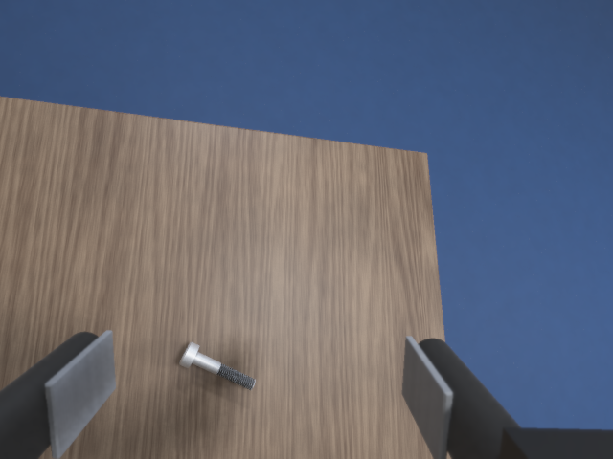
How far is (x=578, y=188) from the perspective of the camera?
4.686ft

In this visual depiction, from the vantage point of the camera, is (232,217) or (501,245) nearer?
(232,217)

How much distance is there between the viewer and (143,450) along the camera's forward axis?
219 millimetres

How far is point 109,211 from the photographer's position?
24.4 centimetres

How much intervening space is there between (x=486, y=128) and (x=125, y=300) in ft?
4.64

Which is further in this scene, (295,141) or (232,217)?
(295,141)

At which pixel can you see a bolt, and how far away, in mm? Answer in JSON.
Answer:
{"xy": [215, 366], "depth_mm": 232}

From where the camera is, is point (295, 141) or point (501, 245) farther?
point (501, 245)

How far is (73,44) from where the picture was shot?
3.202ft

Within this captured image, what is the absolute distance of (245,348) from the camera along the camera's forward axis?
251 mm

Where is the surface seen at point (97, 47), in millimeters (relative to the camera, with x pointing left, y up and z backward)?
(577, 503, -995)

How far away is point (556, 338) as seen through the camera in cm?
123.5

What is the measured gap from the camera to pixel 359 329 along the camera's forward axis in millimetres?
280

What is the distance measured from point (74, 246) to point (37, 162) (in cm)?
6.3

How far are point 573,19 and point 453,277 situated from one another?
135.2 cm

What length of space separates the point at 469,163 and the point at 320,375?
3.992ft

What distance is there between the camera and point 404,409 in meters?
0.28

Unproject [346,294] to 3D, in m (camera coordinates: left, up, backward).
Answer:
(-0.030, -0.049, -0.283)
